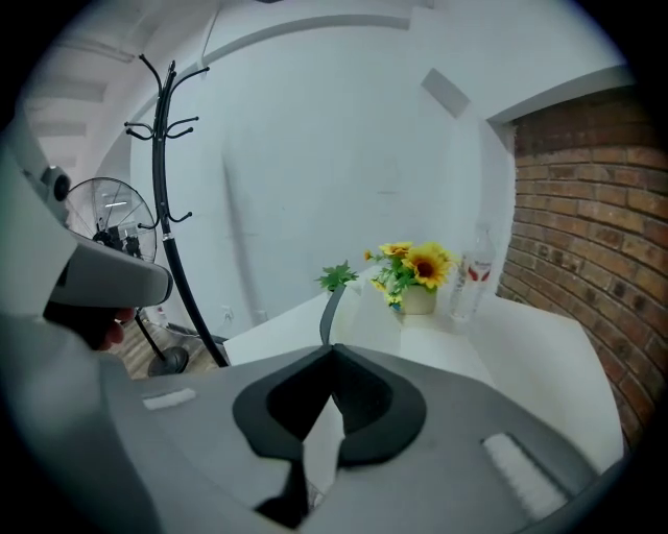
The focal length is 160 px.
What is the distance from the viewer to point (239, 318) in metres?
0.968

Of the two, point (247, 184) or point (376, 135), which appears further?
point (247, 184)

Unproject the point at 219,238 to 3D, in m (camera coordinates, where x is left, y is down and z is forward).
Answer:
(0.658, -0.160, 0.784)

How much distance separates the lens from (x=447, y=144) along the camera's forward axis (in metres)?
0.528

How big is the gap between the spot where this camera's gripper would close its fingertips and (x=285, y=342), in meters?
0.228

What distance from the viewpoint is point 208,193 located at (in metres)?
0.699

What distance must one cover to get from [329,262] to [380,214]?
330 mm

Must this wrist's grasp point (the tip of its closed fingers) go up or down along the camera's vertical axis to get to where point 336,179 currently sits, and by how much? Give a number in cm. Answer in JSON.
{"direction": "up", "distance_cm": 43.3}

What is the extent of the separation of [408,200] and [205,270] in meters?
1.248

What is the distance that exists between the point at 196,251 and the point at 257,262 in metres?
0.474

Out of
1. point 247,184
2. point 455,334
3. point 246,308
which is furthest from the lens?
point 246,308

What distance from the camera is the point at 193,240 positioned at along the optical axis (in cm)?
80.4

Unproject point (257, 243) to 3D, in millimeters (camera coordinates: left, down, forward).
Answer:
(404, -118, 775)

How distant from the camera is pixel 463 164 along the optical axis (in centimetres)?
51.6

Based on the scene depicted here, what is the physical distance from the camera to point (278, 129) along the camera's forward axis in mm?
578

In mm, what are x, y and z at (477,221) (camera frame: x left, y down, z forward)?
(-594, -185, 510)

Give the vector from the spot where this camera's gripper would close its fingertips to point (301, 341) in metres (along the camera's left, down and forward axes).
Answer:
(0.059, 0.098, 0.187)

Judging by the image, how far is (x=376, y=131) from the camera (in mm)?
556

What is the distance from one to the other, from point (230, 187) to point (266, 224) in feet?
0.964

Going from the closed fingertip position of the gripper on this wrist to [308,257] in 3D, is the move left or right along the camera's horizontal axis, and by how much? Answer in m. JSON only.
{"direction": "left", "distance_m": 0.121}

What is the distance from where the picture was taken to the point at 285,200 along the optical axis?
0.692 m

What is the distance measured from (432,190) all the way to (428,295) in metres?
0.559

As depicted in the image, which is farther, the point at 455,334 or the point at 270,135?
the point at 270,135

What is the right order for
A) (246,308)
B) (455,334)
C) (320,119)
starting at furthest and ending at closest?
(246,308) → (320,119) → (455,334)

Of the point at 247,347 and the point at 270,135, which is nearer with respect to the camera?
the point at 247,347

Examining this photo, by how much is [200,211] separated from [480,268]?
1222 mm

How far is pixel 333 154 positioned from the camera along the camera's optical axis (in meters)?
0.608
